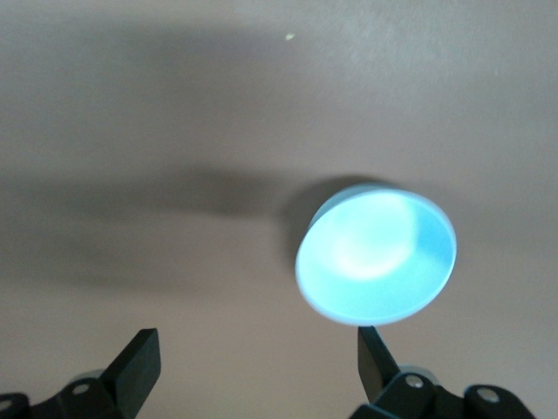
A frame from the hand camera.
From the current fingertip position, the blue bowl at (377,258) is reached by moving 4 inches to the right, 0 inches up and 5 inches forward.
